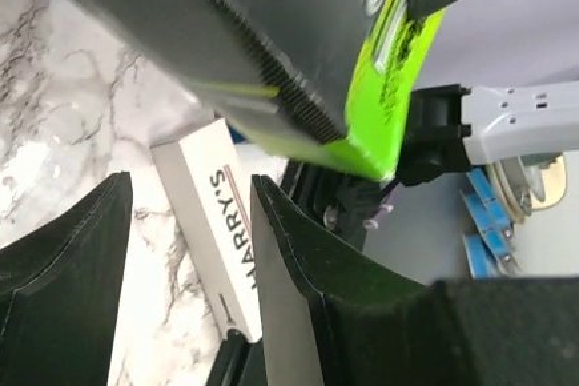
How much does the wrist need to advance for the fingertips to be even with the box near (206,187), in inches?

Roughly 5.0 in ahead of the tips.

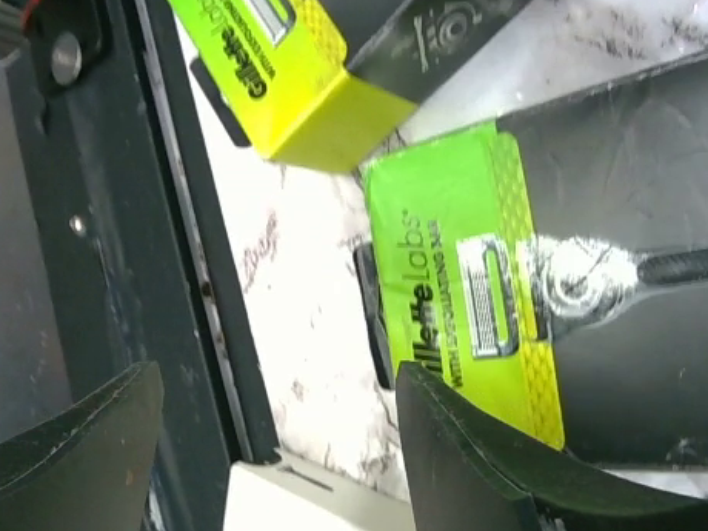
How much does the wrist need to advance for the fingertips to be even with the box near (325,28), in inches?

Roughly 4.5 in ahead of the tips.

